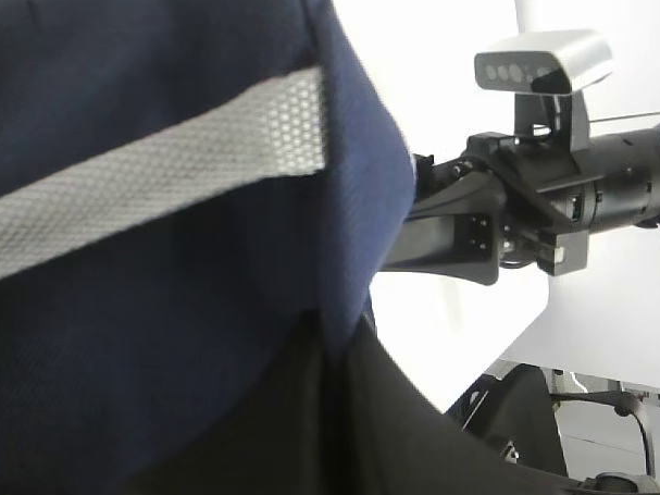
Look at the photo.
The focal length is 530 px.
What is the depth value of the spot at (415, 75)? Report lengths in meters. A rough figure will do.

Depth: 0.55 m.

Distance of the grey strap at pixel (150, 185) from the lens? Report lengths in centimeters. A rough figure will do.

I'd say 11 cm.

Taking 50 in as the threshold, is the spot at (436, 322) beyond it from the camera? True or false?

False

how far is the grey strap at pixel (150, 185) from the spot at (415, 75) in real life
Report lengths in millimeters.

~493 mm

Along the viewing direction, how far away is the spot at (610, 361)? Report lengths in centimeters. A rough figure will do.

83 cm or so.

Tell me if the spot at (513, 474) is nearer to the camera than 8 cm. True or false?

True

